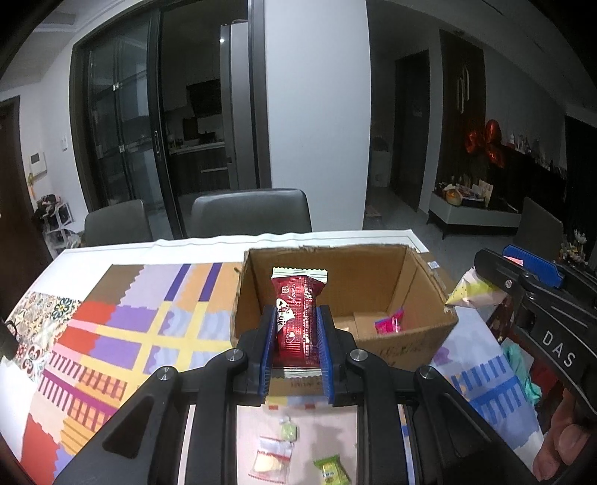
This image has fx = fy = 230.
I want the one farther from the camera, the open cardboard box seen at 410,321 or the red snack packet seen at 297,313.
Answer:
The more distant is the open cardboard box.
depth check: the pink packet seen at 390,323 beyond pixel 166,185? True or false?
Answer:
false
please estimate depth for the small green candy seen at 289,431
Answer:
Approximately 223 millimetres.
